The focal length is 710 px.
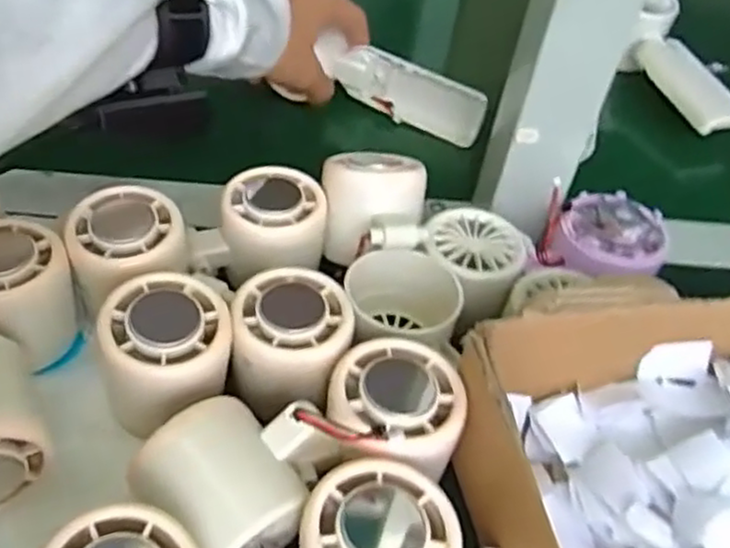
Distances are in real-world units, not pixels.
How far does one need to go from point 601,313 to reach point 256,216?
0.550 ft

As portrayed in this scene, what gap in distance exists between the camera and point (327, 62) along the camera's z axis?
0.527 m

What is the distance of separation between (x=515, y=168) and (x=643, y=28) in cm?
26.7

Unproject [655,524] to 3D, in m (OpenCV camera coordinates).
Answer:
(0.112, 0.098, 0.293)

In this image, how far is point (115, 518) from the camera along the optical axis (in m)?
0.231

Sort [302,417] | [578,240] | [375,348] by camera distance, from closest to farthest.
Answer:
[302,417], [375,348], [578,240]

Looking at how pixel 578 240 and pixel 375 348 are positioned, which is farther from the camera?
pixel 578 240

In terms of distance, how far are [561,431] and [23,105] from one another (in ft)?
0.906

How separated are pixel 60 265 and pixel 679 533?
27.9cm

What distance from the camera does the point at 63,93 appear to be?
30.5 cm

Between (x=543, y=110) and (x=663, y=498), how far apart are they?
192 millimetres

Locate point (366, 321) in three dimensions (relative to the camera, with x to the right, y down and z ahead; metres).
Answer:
(0.000, 0.022, 0.330)

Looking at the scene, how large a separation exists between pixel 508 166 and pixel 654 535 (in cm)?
19.5

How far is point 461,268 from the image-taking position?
36.7 cm

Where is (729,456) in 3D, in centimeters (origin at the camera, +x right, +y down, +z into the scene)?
(14.2, 7.2, 29.9)

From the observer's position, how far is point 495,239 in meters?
0.386

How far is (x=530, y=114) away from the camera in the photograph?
38.0 centimetres

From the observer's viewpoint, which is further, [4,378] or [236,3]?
[236,3]

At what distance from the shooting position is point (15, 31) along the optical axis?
0.276 m

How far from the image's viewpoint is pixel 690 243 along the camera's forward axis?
1.530 feet

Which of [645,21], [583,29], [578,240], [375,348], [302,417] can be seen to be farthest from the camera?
[645,21]

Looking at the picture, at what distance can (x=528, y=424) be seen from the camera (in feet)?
1.117

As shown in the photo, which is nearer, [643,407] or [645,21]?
[643,407]
